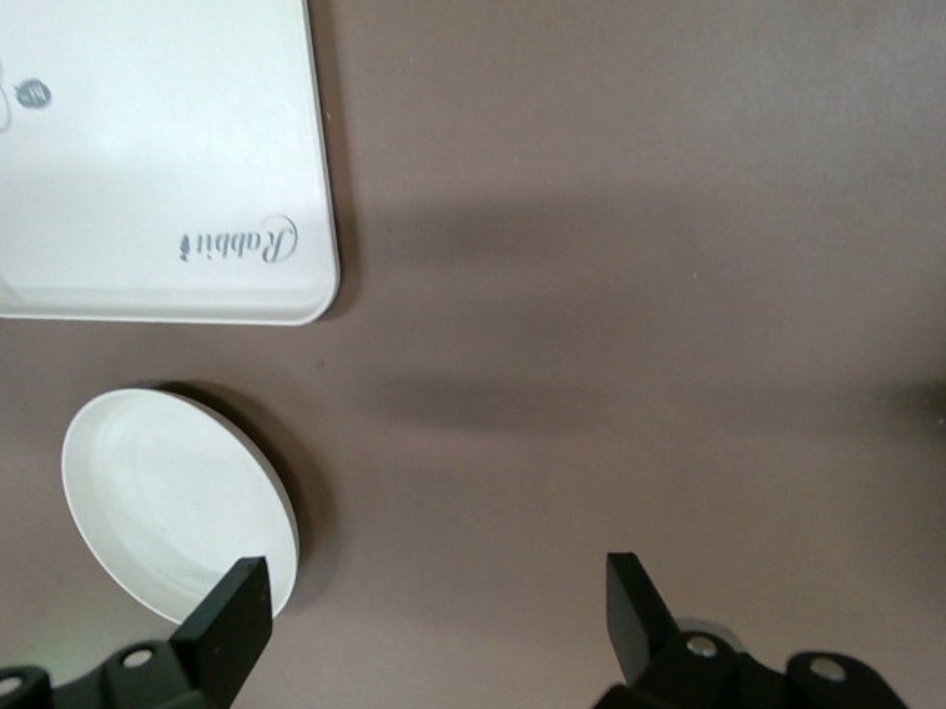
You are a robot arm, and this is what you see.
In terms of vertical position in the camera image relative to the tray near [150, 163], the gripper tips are further down.
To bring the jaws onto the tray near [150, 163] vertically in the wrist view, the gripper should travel 6 in up.
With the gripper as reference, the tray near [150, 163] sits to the left.
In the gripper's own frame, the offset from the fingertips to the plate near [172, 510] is 9 in to the left, 3 in down and 10 in forward.
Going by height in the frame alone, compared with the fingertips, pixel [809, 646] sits lower.
